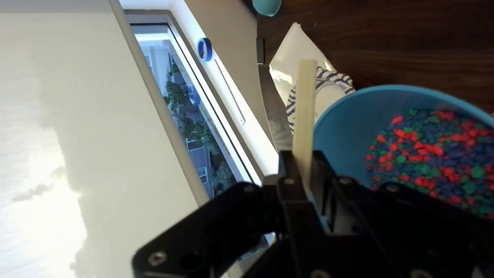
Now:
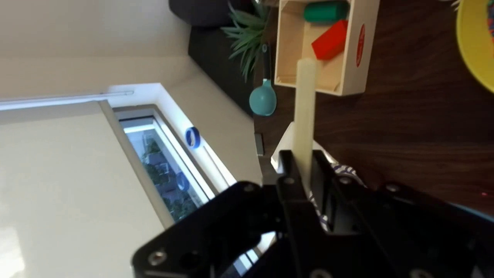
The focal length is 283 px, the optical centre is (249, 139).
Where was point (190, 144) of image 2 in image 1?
[202, 58]
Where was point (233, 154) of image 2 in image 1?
[245, 71]
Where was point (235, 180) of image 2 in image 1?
[242, 97]
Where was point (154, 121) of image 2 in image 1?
[168, 30]
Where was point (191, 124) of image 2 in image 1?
[204, 34]
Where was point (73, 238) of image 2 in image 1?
[78, 132]
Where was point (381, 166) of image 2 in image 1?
[384, 78]
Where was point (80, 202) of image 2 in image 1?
[85, 101]
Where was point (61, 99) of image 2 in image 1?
out of view
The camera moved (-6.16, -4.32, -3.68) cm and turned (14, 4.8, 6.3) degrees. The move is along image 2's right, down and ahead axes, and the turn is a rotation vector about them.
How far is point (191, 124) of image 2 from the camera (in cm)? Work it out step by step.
In image 1: (204, 34)
Lens distortion: small
With the camera's turn undone = (204, 34) rotated by (-14, -4.8, -6.3) degrees = (175, 113)
Shift in x = 175 - 191 = -16 px
Pixels from centre = 175 - 249 = -74 px
Depth = (focal length * move right - pixels from centre * move ahead) / shift = (283 * (-6.16) - (-74) * (-3.68)) / (-16) = (-1743.28 - 272.32) / (-16) = -2015.6 / (-16) = 126.0 cm
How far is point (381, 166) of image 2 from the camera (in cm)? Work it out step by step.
In image 1: (384, 78)
Lens distortion: small
With the camera's turn undone = (384, 78) rotated by (-14, -4.8, -6.3) degrees = (349, 137)
Shift in x = 349 - 381 = -32 px
Pixels from centre = 349 - 249 = 100 px
Depth = (focal length * move right - pixels from centre * move ahead) / shift = (283 * (-6.16) - 100 * (-3.68)) / (-32) = (-1743.28 - (-368)) / (-32) = -1375.28 / (-32) = 43.0 cm
